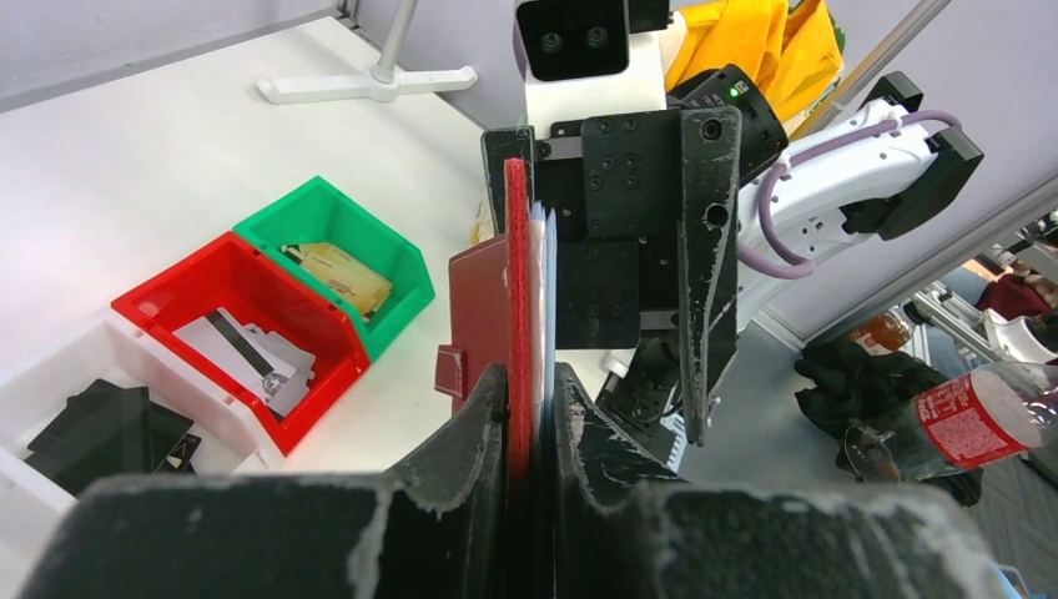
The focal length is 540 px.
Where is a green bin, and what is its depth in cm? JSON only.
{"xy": [313, 215], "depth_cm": 59.5}
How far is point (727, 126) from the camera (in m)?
0.194
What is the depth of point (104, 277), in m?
0.507
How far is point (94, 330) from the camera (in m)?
0.413
